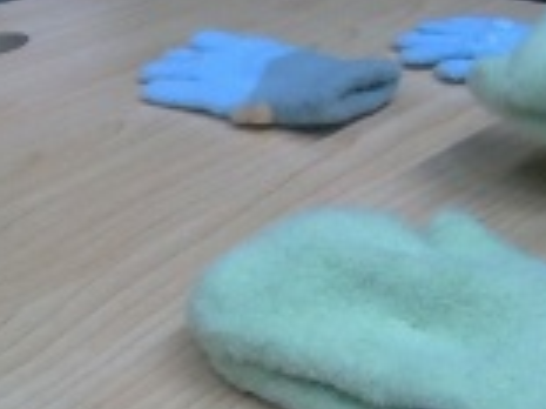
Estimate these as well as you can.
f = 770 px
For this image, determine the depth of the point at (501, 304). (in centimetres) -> 18 cm
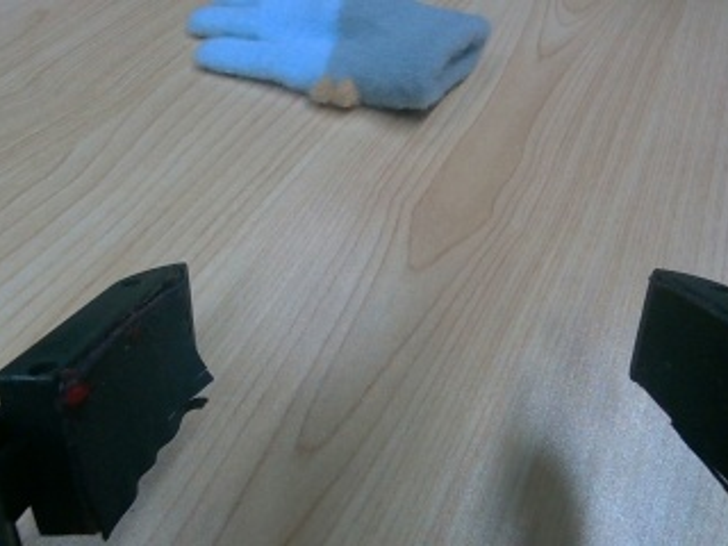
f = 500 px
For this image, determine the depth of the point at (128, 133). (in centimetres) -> 18 cm
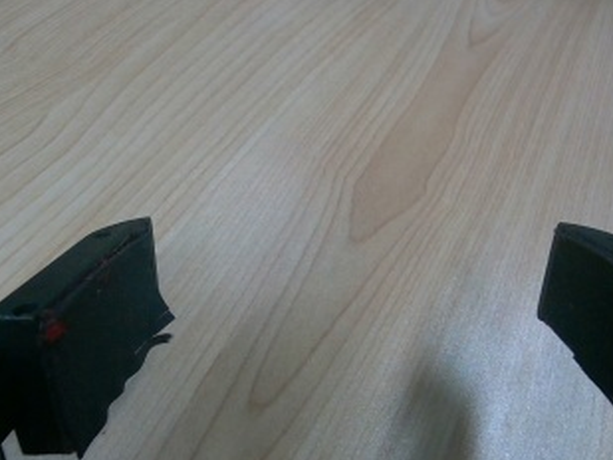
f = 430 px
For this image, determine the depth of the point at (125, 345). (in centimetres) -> 8 cm
